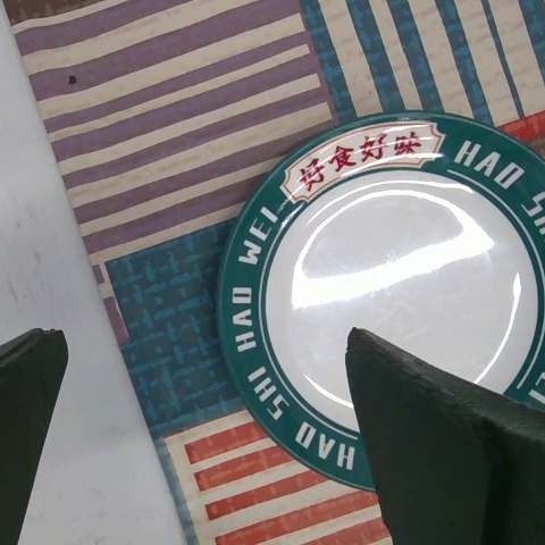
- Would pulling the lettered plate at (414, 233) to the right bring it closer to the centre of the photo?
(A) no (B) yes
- A
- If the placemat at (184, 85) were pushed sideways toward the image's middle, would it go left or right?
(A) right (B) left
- A
